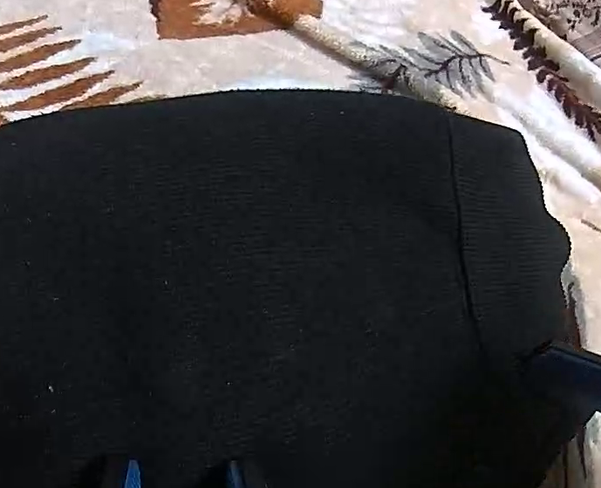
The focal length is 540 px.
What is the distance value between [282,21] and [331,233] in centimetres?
22.5

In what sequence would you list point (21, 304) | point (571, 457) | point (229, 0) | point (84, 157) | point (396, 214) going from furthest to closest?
point (229, 0) → point (571, 457) → point (396, 214) → point (84, 157) → point (21, 304)

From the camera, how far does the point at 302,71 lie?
29.6 centimetres

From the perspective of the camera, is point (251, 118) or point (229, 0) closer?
point (251, 118)

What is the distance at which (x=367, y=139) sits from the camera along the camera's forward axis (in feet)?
0.558

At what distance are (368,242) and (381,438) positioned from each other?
0.055 m

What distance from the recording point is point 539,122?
0.351 meters

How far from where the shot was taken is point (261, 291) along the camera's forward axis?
0.454 feet

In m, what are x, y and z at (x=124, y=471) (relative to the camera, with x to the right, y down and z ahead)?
(-0.035, 0.046, 0.099)

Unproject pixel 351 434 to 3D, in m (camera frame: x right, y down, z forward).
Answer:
(0.014, 0.049, 0.136)

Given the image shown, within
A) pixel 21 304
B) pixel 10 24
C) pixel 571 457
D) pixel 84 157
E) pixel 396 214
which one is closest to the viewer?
pixel 21 304

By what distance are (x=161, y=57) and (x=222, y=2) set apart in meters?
0.086

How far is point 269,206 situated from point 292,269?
0.018 metres

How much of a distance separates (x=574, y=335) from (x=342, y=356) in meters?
0.161

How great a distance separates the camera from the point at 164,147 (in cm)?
14.7

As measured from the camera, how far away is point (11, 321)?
0.116m

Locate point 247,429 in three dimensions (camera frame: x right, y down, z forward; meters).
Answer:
(-0.012, 0.044, 0.124)

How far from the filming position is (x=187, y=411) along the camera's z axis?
12.0 centimetres

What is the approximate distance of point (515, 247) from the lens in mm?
182

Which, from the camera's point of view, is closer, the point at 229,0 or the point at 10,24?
the point at 10,24

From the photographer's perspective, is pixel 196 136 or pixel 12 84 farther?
pixel 12 84

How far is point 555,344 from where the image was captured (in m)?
0.172

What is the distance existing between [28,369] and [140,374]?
27mm
